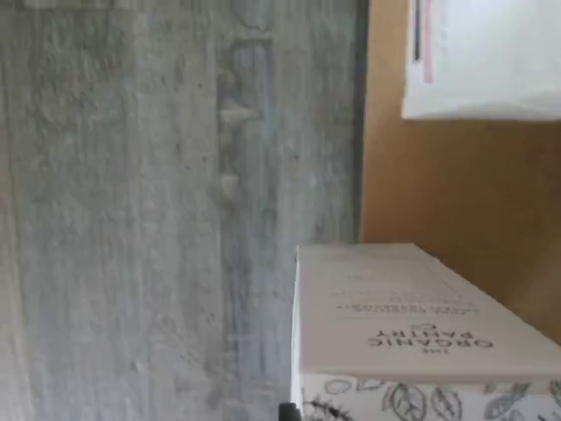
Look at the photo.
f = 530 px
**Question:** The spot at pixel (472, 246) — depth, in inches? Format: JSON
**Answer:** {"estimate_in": 12.0}

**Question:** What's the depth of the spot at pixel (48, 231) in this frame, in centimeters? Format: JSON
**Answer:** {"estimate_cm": 37.3}

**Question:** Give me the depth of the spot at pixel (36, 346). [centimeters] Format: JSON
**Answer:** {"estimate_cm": 38.7}

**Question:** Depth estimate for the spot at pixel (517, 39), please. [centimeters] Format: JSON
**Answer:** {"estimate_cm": 13.9}

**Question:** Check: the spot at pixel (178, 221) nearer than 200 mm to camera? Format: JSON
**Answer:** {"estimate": false}

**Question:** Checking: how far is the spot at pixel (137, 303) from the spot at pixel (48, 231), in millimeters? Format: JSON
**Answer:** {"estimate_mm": 79}

